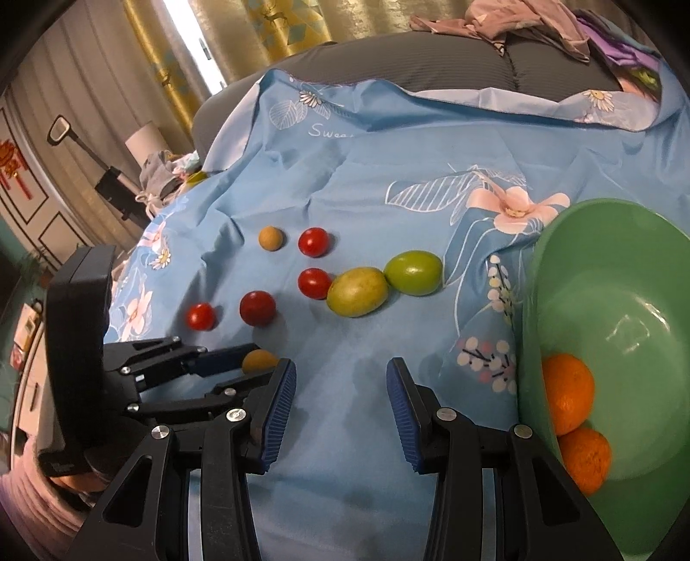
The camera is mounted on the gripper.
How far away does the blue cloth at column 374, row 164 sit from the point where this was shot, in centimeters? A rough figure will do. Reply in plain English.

It's roughly 32 cm from the lens.

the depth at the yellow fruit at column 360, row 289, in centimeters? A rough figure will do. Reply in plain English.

About 18 cm from the camera.

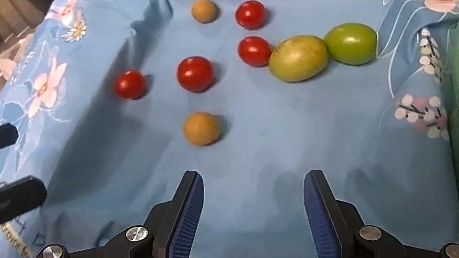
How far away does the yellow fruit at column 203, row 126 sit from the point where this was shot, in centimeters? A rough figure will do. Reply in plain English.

It's roughly 21 cm from the lens.

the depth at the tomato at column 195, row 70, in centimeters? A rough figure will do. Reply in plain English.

About 24 cm from the camera.

